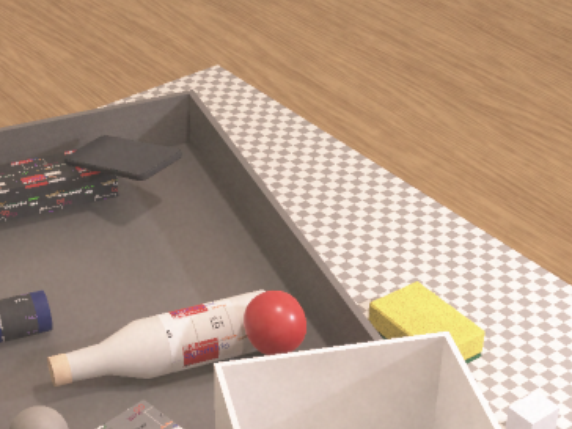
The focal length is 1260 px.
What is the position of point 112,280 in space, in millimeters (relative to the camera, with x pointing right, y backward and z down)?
(-193, -1390, 73)

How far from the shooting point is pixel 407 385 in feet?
3.562

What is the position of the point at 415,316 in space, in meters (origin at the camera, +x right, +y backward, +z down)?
(0.132, -1.299, 0.105)

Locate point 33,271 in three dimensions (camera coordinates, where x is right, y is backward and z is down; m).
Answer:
(-0.285, -1.402, 0.064)

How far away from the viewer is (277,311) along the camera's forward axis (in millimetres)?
1201

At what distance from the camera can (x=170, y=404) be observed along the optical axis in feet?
4.022

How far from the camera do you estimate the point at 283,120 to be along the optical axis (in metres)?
1.694

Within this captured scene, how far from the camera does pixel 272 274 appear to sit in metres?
1.406

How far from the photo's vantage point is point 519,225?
8.762 ft

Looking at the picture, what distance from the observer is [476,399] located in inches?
39.51

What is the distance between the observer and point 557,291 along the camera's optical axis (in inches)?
54.93

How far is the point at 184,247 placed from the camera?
1445 mm
